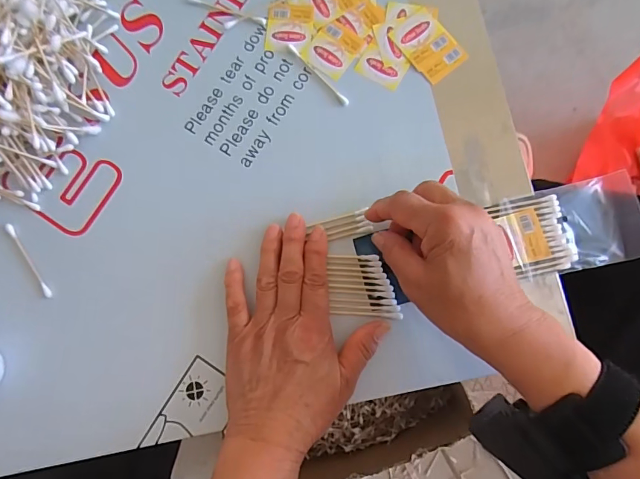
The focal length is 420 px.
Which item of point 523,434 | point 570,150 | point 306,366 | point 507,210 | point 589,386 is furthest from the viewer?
point 570,150

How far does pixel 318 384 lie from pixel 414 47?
0.917ft

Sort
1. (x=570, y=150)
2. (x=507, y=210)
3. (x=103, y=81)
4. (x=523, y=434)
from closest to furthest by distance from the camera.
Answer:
(x=523, y=434) < (x=507, y=210) < (x=103, y=81) < (x=570, y=150)

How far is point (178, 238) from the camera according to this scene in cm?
35.1

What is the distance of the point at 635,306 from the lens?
31.0cm

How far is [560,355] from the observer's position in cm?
23.1

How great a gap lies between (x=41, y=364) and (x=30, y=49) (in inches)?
9.63

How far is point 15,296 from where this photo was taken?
346 millimetres

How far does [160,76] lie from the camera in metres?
0.367

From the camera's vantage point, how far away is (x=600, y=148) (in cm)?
66.6

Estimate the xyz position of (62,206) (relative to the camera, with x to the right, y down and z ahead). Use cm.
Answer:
(-21.6, -2.8, 35.6)

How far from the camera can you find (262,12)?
36.5cm

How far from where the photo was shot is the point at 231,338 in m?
0.319

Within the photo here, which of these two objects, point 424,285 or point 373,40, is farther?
point 373,40

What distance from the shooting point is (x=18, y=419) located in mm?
337

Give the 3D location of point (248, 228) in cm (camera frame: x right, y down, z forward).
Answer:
(-5.9, -0.9, 34.7)

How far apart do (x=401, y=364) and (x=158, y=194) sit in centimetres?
24.0

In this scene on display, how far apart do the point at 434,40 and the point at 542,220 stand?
172 mm

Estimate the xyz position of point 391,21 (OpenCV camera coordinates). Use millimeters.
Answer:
(61, -185, 358)

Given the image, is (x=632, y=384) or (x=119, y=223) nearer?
(x=632, y=384)

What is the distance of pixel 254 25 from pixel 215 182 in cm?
14.1

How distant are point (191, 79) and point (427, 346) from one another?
29.5 centimetres

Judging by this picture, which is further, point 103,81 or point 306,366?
point 103,81
